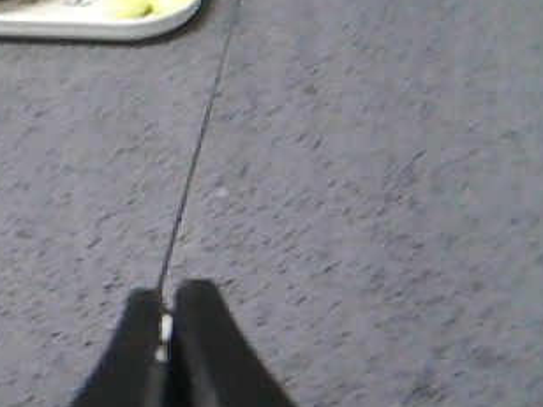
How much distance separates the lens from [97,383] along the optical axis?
8.8 cm

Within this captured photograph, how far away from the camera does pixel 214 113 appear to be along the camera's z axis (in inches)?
14.95

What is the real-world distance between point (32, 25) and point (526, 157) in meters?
0.243

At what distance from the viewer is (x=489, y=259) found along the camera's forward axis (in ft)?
1.009

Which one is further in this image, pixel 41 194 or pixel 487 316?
pixel 41 194

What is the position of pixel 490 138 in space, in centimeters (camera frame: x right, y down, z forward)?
(8.8, -2.7, 36.3)

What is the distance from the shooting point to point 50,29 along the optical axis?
0.427 meters

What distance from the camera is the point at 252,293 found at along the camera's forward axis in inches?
11.60

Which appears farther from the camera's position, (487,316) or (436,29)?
(436,29)

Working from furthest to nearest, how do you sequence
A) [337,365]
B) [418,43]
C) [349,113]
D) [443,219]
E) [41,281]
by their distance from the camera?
1. [418,43]
2. [349,113]
3. [443,219]
4. [41,281]
5. [337,365]

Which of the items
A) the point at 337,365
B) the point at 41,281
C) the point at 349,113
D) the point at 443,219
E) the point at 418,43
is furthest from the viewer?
the point at 418,43

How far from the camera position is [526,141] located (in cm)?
36.1

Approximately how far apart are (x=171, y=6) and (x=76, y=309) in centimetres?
20.6

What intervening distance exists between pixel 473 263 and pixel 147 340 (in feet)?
0.735

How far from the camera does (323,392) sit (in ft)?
0.867

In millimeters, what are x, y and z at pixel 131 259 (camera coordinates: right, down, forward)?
(-49, 20, 307)

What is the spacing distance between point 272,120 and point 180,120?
40mm

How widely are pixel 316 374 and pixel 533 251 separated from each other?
0.093 metres

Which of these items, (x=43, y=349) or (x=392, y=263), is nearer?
(x=43, y=349)

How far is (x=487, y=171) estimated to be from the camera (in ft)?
1.136

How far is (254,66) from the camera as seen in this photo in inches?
16.24

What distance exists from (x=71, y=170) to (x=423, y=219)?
13.9 centimetres

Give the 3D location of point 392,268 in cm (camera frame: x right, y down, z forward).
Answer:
(4.0, 2.1, 30.5)
